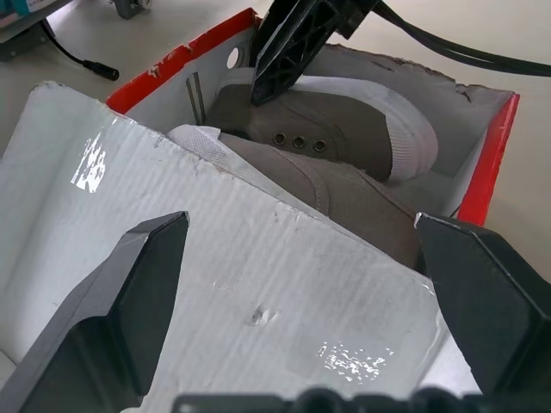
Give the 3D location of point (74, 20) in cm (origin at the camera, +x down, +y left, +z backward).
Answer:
(-20.2, 21.3, -35.8)

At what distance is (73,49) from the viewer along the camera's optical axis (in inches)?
13.12

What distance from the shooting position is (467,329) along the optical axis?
0.077 m

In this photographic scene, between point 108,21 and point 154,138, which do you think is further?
point 108,21

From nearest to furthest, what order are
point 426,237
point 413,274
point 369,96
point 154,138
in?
point 426,237 < point 413,274 < point 154,138 < point 369,96

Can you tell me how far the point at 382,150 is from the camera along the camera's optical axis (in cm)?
19.0

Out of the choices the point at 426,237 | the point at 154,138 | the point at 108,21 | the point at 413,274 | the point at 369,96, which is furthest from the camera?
the point at 108,21

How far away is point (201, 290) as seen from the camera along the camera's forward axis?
14.5 cm

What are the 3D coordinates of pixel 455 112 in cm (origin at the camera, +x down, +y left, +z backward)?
(-5.8, -10.9, -20.0)

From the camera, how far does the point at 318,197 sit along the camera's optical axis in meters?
0.169

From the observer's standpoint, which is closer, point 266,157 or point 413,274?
point 413,274

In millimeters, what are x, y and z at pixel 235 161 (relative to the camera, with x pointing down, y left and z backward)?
(-23, 18, -166)

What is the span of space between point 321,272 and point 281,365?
41 mm

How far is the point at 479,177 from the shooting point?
0.158 m

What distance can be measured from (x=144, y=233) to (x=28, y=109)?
136mm

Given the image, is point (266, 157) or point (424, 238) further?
point (266, 157)

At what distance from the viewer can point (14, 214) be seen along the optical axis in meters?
0.169

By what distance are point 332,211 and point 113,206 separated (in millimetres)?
105

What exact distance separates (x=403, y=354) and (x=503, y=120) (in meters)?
0.137

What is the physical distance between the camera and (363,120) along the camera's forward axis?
0.193 meters

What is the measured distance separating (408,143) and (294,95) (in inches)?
2.89

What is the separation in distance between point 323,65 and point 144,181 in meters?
0.140

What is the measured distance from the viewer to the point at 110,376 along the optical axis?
63 mm
